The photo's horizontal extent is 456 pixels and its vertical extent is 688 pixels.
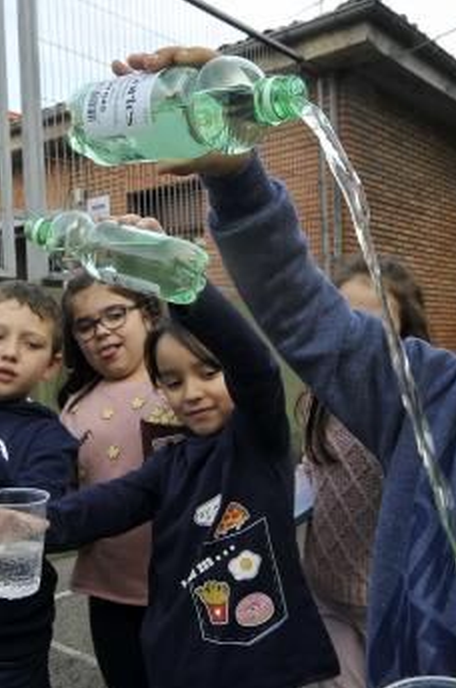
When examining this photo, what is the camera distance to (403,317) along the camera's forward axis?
7.58 ft

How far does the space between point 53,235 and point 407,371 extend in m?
0.93

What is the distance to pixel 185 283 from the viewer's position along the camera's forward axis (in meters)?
1.62

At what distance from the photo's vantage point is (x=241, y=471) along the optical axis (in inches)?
73.5

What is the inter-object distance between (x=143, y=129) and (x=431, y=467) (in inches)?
27.0

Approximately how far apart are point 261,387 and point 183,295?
0.28 m

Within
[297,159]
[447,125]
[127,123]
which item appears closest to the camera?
[127,123]

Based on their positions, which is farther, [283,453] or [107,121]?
[283,453]

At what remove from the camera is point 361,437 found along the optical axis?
4.47ft

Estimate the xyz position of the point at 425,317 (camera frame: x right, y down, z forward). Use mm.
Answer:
(583, -76, 2433)

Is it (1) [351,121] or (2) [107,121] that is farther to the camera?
(1) [351,121]

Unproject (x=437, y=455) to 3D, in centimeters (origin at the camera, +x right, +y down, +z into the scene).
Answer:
(32, 17, 125)

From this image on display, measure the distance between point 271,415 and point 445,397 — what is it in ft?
1.90

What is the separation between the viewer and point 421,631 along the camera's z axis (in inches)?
46.2

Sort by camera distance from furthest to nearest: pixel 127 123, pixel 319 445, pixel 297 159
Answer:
pixel 297 159
pixel 319 445
pixel 127 123

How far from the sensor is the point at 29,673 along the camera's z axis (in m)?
1.96

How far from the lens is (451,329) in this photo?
11.7 m

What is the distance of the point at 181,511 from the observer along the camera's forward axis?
1901 millimetres

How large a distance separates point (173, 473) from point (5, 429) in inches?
19.6

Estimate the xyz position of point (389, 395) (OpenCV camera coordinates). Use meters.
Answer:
(0.26, 0.09, 1.33)

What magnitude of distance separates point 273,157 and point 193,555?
7416mm

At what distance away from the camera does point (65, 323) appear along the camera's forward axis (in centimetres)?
250

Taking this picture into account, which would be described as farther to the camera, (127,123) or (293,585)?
(293,585)
